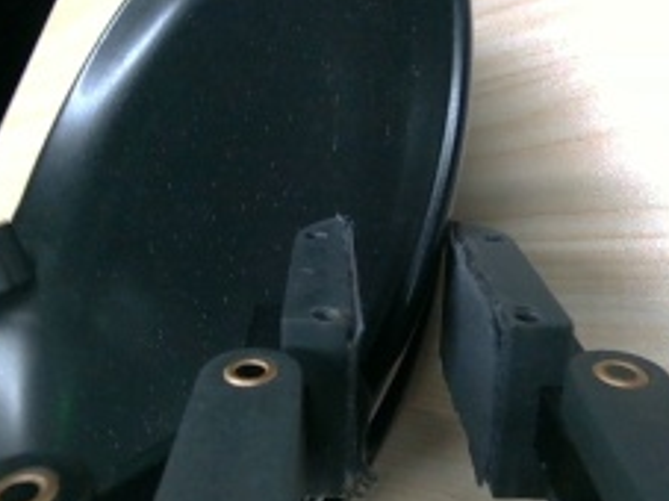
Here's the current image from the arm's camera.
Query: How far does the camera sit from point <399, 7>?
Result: Approx. 14.8 centimetres
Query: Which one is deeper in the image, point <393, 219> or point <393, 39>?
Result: Point <393, 39>
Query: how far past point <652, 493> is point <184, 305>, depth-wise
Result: Approx. 14.6 centimetres
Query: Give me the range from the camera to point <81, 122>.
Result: Approx. 25.0 centimetres
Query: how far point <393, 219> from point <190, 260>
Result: Approx. 9.8 centimetres
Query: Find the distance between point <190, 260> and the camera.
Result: Approx. 20.3 centimetres
